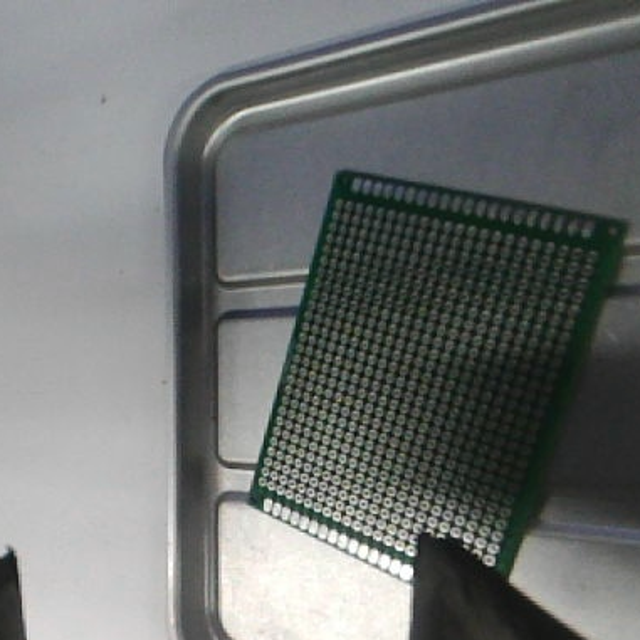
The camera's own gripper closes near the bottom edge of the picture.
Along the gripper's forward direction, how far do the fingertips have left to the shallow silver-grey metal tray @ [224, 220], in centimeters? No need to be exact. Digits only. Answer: 10
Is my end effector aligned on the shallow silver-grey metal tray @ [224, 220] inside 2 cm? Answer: No
